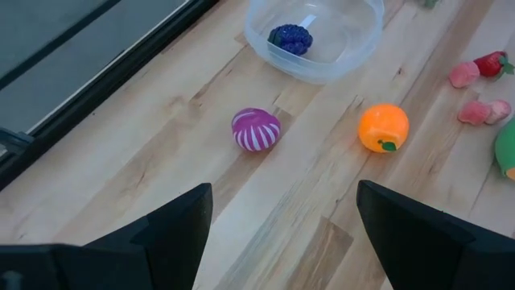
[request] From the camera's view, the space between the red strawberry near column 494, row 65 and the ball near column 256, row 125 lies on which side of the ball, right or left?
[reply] Right
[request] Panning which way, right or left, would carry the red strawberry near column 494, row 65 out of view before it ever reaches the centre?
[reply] Left
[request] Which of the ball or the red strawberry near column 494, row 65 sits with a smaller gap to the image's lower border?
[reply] The ball
